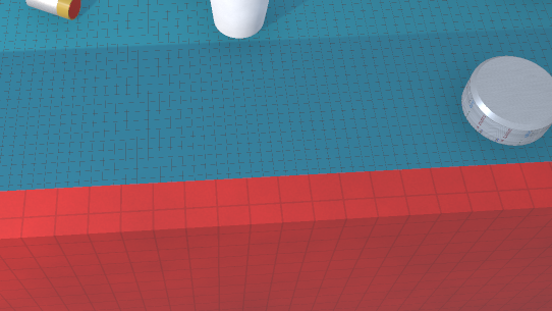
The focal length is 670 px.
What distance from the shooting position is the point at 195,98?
0.652m

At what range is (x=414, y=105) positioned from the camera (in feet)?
2.182

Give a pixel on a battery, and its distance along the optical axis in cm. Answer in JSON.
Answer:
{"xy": [53, 1], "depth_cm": 67.0}

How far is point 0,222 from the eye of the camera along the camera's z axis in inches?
9.86

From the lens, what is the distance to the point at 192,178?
608mm

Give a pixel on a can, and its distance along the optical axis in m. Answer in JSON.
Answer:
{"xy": [511, 100], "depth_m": 0.632}

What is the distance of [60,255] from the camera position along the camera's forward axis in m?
0.267

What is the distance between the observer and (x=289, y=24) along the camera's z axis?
70.5 cm

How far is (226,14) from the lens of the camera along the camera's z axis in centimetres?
65.9

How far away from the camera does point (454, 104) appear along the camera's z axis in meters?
0.669

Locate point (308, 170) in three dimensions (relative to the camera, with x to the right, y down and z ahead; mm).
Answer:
(29, 14, 621)

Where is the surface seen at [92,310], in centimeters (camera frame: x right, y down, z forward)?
(-9.1, 7.7, 33.1)
